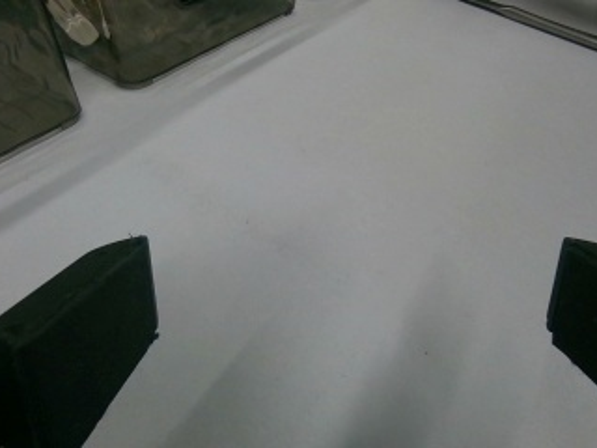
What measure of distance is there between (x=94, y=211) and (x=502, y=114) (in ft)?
0.737

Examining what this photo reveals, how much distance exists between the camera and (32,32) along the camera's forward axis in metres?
0.153

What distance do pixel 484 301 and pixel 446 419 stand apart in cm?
4.9

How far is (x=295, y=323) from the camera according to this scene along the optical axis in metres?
0.137

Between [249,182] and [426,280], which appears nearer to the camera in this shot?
[426,280]

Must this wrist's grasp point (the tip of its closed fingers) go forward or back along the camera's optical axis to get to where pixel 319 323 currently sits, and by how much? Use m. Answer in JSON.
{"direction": "forward", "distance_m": 0.025}

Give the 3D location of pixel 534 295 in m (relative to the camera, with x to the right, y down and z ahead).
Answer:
(0.093, 0.028, 0.155)

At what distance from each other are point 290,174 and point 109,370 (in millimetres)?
126

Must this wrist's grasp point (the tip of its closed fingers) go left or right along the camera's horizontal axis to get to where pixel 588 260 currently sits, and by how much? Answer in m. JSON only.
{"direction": "right", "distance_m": 0.039}

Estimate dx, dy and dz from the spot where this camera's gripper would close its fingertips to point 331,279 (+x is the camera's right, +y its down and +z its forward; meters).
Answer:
(-0.002, 0.013, 0.037)

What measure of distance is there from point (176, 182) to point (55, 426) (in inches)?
4.93

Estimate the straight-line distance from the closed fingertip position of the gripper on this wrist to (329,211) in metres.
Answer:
0.060

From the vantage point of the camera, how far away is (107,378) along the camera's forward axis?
0.230 feet

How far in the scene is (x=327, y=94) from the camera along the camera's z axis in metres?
0.229

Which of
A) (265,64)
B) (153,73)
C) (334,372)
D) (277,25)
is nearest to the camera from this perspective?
(334,372)

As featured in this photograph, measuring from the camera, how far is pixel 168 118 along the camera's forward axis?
199mm

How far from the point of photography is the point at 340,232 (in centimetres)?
16.5

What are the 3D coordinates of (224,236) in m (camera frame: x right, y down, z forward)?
(-0.028, 0.005, 0.157)

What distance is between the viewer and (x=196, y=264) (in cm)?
14.8

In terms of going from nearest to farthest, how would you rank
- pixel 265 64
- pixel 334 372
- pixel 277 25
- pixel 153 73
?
pixel 334 372 → pixel 153 73 → pixel 265 64 → pixel 277 25

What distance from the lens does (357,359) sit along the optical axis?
0.430ft

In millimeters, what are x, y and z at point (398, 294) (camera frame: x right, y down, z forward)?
(37, 26, 149)

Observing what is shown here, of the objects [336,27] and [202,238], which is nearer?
[202,238]

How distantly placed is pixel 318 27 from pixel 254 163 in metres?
0.152

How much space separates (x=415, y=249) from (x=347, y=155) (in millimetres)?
59

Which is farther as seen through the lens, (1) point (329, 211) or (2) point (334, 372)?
(1) point (329, 211)

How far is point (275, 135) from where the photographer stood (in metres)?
0.200
